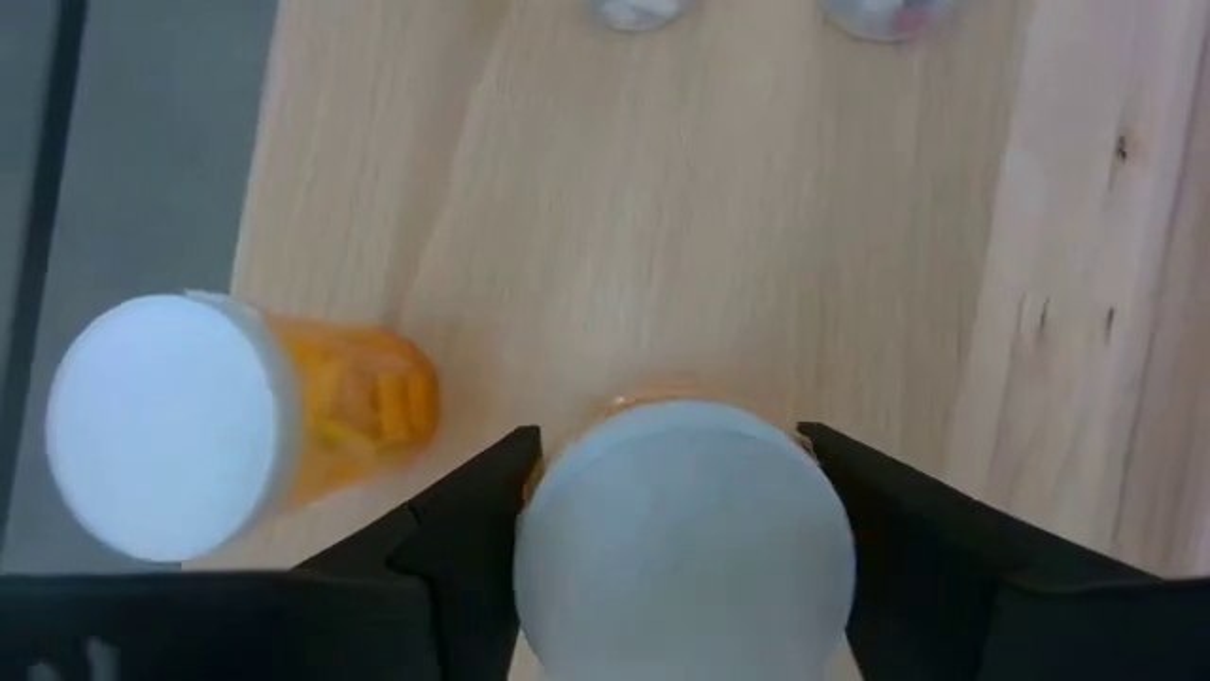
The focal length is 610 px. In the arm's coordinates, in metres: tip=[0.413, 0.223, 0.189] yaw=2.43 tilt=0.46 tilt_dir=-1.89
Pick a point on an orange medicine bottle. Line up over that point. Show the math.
Orange medicine bottle: at (685, 551)
Where the gripper would land: (667, 454)
Error right in the picture ≈ 0.005 m
Error up in the picture ≈ -0.007 m
Picture right, in the arm's axes = (cos(yaw), sin(yaw)) = (cos(2.43), sin(2.43)) = (-0.757, 0.653)
Picture up, in the arm's axes = (-sin(yaw), cos(yaw)) = (-0.653, -0.757)
Move = error right · picture right + error up · picture up = 0.005 · (-0.757, 0.653) + (-0.007) · (-0.653, -0.757) = (0.001, 0.009) m
Goal = tip + move = (0.413, 0.223) + (0.001, 0.009) = (0.414, 0.232) m
Length of the move = √(0.001² + 0.009²) = 0.009 m
Lined up to begin with (within 0.02 m)? 0.009 < 0.02, so yes
